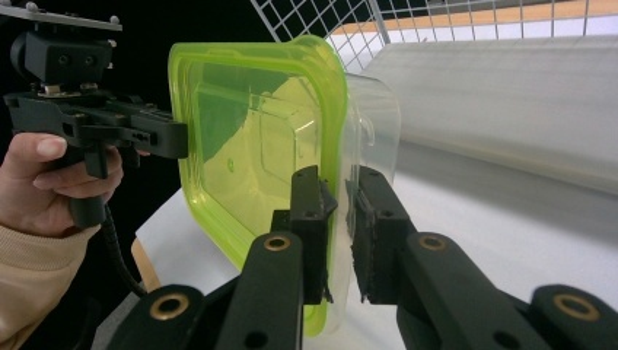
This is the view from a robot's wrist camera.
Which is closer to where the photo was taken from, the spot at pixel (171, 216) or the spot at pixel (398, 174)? The spot at pixel (398, 174).
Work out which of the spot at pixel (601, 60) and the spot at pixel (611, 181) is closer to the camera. The spot at pixel (611, 181).
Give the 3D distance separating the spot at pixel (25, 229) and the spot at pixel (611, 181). About 46.2cm.
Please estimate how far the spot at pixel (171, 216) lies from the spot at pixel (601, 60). About 53.5cm.
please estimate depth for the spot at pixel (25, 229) About 28.1cm.
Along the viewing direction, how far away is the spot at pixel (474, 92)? About 31.9cm.
